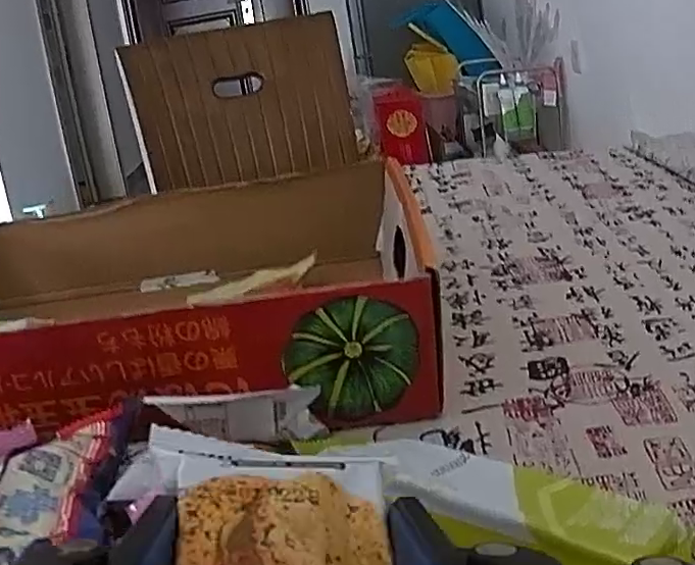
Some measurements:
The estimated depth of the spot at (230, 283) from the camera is 0.530 m.
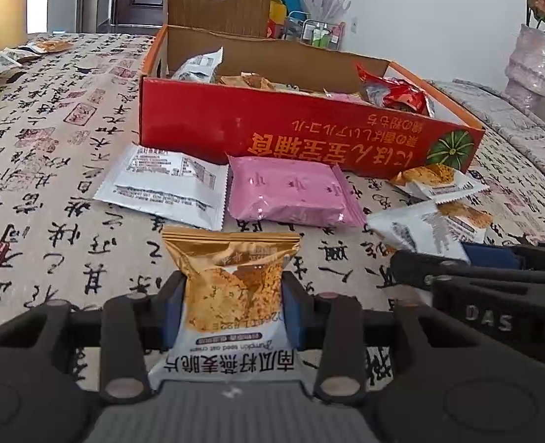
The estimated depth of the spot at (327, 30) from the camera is 1.861 m.
